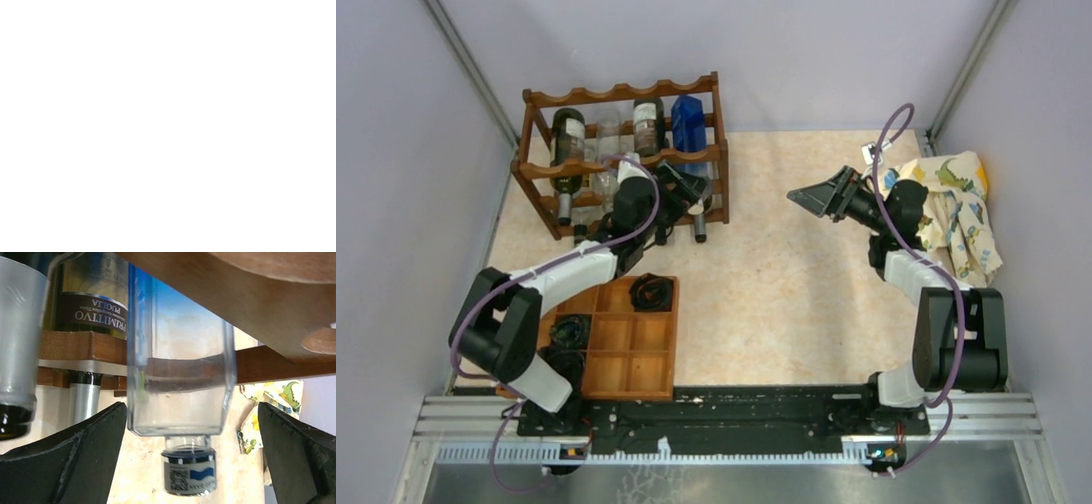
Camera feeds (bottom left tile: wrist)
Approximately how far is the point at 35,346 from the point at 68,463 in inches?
2.01

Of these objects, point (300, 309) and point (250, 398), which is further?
point (250, 398)

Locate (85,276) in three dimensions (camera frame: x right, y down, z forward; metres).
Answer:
(-0.075, -0.093, 0.215)

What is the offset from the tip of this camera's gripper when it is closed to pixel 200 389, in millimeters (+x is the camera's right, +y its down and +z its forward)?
(1, -13, -34)

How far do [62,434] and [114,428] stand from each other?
3.6cm

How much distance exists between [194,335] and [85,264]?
0.159m

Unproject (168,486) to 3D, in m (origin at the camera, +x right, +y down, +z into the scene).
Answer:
(0.001, 0.061, 0.127)

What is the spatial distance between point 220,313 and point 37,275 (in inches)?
3.08

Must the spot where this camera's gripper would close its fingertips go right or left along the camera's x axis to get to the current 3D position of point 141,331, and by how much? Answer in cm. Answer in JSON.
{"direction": "left", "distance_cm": 2.9}

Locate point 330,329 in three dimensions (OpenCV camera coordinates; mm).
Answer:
(89, -27, 115)

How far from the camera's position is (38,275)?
9.9 centimetres

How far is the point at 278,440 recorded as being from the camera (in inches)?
4.28

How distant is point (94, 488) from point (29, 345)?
0.222 feet

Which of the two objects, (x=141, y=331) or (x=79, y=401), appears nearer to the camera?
(x=141, y=331)

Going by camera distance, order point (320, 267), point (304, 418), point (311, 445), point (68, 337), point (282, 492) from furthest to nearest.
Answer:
point (304, 418) → point (68, 337) → point (282, 492) → point (311, 445) → point (320, 267)

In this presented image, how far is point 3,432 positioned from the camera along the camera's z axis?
0.089 m

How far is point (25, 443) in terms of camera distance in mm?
230

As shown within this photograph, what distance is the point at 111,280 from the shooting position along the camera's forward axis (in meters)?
0.224

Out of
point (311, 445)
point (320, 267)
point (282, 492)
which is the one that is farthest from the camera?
point (282, 492)

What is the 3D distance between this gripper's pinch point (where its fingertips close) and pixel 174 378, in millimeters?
41

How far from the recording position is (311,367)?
0.483 ft

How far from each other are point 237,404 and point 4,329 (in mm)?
541

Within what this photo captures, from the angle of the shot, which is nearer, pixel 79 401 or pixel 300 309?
pixel 300 309

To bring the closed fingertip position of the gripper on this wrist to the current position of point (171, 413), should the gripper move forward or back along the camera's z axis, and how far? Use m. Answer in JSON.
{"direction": "back", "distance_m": 0.033}

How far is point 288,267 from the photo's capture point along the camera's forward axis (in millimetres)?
47

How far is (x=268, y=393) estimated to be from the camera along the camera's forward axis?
0.640m

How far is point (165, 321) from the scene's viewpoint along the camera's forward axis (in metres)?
0.114
